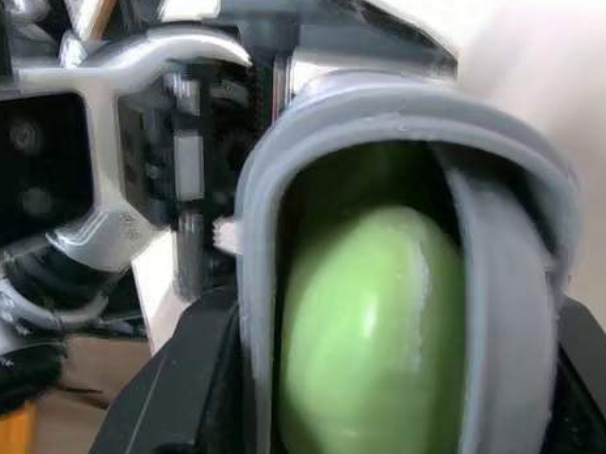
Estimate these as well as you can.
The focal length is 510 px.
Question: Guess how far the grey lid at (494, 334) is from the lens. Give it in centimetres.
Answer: Approximately 5.5cm

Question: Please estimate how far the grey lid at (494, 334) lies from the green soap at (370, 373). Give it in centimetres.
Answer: Approximately 1.4cm

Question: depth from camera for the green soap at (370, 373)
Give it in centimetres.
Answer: Approximately 5.7cm

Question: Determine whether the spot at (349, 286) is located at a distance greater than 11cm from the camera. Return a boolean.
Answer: False

